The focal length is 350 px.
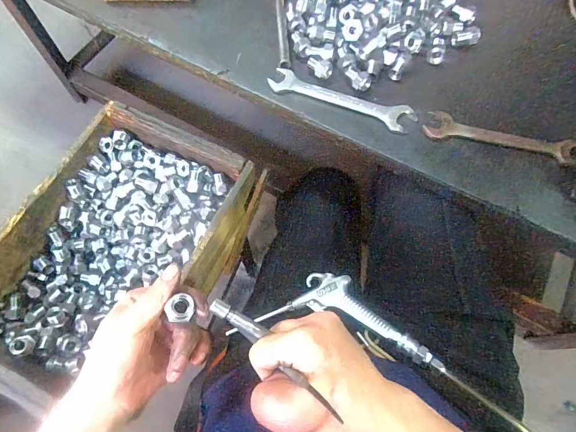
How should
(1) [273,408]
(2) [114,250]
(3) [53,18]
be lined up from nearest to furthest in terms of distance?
1. (1) [273,408]
2. (2) [114,250]
3. (3) [53,18]

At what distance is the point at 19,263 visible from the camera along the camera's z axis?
0.451 metres

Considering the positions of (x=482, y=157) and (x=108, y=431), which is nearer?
(x=108, y=431)

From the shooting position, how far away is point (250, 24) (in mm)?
472

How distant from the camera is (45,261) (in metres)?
0.474

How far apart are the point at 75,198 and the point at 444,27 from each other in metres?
0.543

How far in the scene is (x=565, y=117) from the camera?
428 millimetres

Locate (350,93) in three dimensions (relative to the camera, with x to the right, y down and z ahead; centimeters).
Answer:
(7.6, -15.2, 44.3)

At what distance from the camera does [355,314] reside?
1.423ft

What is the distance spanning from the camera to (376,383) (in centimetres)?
24.2

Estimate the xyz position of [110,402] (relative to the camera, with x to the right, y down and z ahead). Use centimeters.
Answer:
(-13.4, 14.0, 26.0)

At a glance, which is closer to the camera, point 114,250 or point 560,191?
point 560,191

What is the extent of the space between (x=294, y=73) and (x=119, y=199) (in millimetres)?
294

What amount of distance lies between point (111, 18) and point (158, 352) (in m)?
0.443

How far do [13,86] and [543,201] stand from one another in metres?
1.505

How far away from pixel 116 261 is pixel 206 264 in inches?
5.52

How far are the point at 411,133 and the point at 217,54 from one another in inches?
10.53

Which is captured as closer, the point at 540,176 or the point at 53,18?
the point at 540,176

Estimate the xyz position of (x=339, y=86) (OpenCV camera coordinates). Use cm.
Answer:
(6.3, -16.0, 44.3)

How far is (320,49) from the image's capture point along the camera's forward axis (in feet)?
1.457

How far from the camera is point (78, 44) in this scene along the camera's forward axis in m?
0.978

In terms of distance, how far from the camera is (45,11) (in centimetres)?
88.7

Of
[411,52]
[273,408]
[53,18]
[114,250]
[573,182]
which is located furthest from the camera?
[53,18]
